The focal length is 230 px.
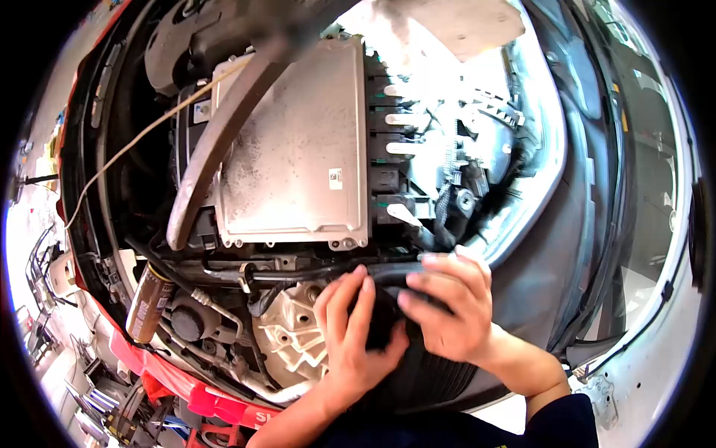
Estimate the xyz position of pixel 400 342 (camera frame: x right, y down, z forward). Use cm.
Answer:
(4.7, 11.3, 22.2)

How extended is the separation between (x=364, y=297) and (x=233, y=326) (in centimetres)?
33.7

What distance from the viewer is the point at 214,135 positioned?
15.6cm

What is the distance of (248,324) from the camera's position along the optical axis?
0.374 meters

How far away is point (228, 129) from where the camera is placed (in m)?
0.157

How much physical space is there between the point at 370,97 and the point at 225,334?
446 mm

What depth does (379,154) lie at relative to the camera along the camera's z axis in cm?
20.4

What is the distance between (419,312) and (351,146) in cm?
15.9

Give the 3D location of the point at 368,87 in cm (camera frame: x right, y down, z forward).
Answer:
(1.0, -14.0, 18.4)

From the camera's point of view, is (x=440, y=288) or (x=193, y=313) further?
(x=193, y=313)

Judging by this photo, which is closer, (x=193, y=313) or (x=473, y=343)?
(x=473, y=343)

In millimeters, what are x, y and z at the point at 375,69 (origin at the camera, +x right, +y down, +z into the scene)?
(18, -161, 179)

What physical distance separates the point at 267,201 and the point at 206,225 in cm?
9.7

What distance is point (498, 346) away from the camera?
0.211m

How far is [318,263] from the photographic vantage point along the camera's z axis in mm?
276

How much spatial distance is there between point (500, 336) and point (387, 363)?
146 mm

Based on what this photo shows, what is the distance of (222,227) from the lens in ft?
0.756

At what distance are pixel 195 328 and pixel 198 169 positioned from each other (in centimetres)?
29.1

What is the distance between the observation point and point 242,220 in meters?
0.221

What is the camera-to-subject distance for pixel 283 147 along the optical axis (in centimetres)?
19.8
